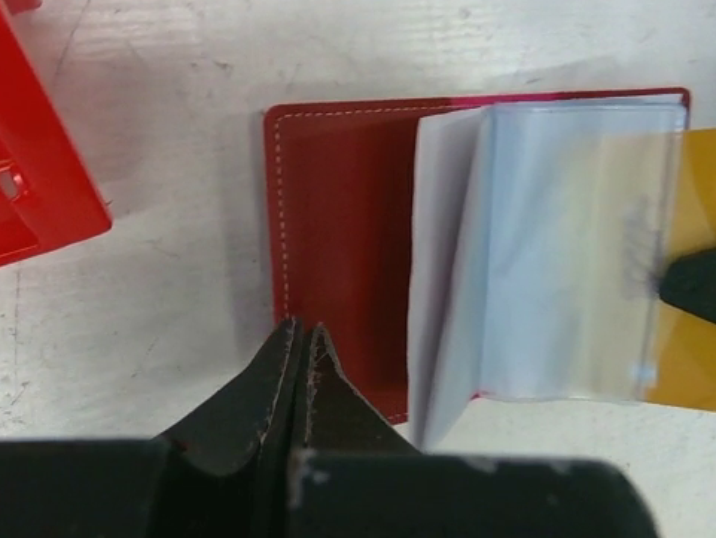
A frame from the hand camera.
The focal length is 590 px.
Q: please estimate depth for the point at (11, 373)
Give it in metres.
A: Roughly 0.155 m from the viewpoint.
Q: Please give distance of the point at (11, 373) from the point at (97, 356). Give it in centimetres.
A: Somewhere around 2.3 cm.
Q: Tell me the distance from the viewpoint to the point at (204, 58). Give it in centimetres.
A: Maybe 15.4 cm.
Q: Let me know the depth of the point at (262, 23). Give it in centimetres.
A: It's 15.8 cm away.
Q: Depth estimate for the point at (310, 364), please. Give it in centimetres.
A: 11.2 cm from the camera.
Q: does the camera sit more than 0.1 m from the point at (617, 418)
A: yep
